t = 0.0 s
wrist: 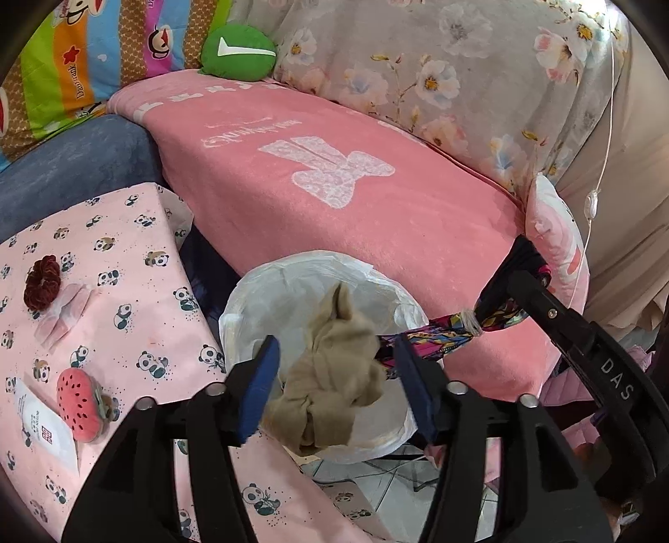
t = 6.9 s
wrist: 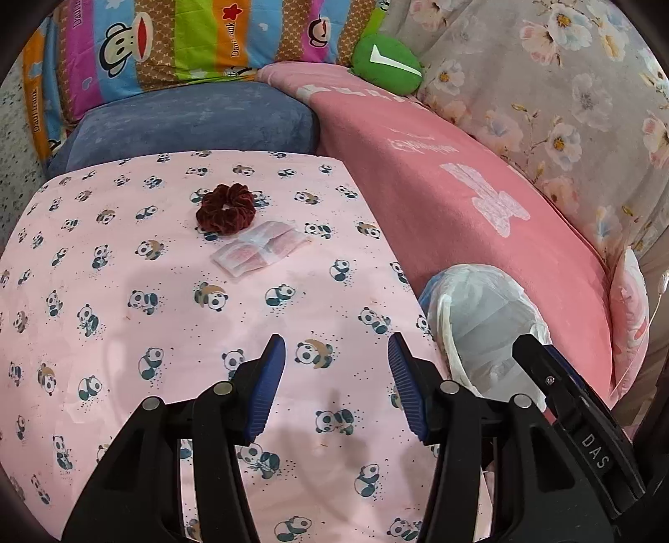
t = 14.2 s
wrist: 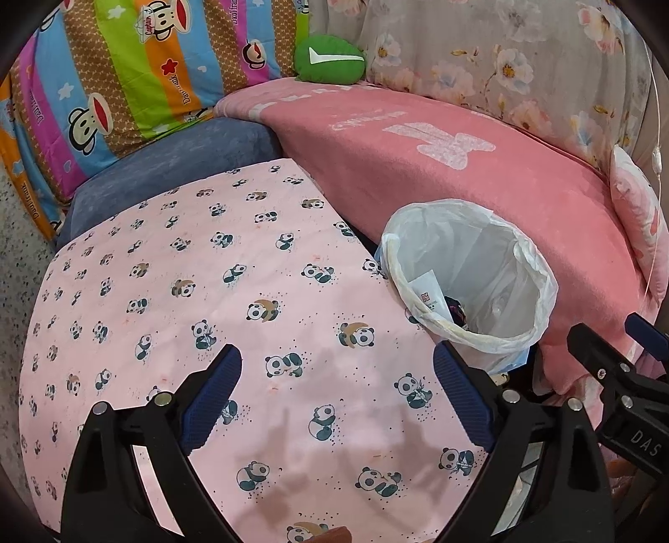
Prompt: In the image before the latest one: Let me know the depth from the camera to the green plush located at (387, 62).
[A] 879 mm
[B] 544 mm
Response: A

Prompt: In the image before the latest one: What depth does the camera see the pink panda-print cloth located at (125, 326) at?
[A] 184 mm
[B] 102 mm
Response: A

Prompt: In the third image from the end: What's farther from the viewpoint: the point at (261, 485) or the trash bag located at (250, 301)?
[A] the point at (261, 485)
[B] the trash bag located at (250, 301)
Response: B

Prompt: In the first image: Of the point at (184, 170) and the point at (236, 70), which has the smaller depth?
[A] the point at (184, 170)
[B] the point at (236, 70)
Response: A

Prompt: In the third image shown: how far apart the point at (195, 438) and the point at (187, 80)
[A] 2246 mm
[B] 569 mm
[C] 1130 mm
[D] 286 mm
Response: C

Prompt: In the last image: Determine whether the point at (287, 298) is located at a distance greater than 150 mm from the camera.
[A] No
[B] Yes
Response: B

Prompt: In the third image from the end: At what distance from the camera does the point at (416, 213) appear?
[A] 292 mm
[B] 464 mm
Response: B

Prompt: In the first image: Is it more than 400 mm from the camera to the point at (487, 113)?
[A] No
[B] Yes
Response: B

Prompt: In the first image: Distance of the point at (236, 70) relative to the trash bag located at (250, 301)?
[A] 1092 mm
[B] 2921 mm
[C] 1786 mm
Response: A

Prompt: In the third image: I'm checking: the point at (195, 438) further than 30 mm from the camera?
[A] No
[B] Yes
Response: B

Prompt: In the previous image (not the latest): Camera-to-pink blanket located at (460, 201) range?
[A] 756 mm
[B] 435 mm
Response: B

